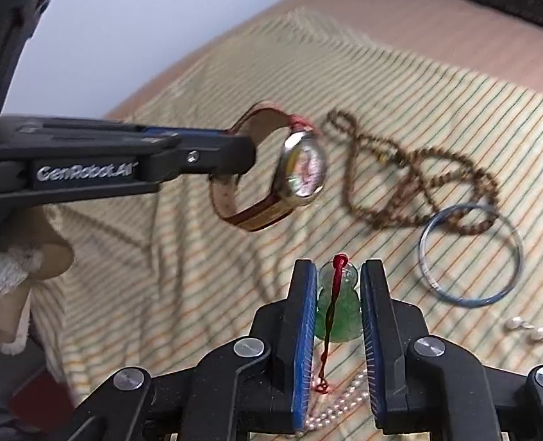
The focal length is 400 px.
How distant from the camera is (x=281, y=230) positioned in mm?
290

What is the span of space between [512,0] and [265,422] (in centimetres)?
49.4

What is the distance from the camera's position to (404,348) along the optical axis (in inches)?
3.18

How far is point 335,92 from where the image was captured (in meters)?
0.356

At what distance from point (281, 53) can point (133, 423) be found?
1.380ft

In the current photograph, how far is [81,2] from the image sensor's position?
377mm

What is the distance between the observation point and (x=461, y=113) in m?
0.299

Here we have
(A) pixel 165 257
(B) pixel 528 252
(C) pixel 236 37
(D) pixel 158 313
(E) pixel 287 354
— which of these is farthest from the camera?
(C) pixel 236 37

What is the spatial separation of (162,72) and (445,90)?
34.9 cm

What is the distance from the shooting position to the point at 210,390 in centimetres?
7.2

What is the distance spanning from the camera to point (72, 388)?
0.842ft

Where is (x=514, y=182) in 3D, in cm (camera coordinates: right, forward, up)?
(17.6, 24.9, 2.4)

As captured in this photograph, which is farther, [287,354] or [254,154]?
[254,154]

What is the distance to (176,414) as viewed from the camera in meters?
0.073

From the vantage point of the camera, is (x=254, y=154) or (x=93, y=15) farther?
(x=93, y=15)

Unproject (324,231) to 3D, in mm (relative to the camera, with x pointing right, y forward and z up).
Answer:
(37, 279, -8)

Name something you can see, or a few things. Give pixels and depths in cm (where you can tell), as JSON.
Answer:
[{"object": "beads", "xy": [411, 174], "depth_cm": 27.9}, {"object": "pearl strand", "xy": [340, 404]}, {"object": "small green pendant", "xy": [340, 308], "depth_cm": 12.3}, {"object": "blue bangle", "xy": [472, 257]}]

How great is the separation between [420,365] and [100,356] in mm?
269
